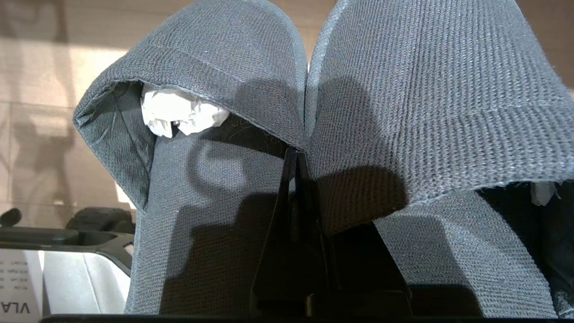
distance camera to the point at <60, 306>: 335 millimeters.
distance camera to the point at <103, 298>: 331 millimeters.
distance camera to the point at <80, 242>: 382 millimeters.
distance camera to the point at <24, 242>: 338 millimeters.
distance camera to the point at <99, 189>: 569 millimeters.
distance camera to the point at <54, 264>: 330 millimeters.
